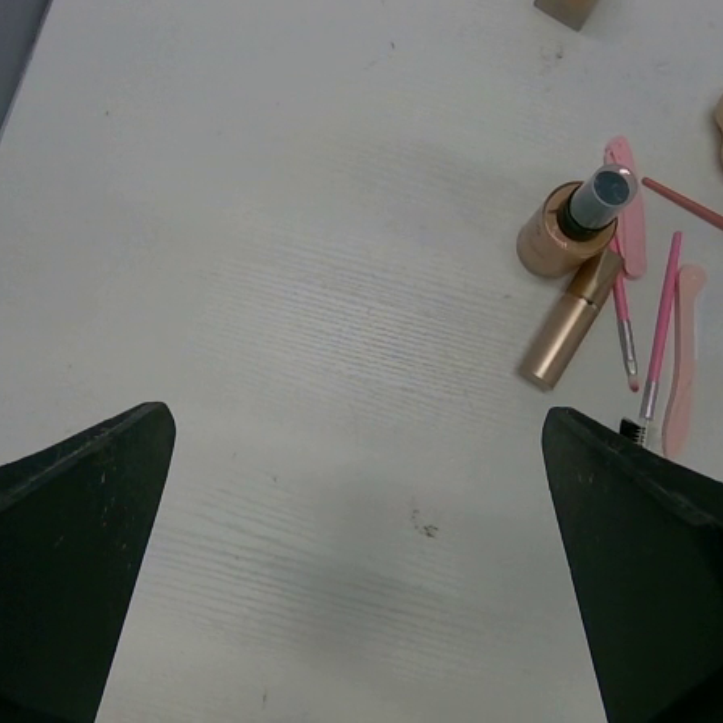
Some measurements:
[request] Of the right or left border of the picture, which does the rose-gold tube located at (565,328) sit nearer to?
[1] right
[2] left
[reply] 1
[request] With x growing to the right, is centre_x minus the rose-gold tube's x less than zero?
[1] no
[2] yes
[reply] 2
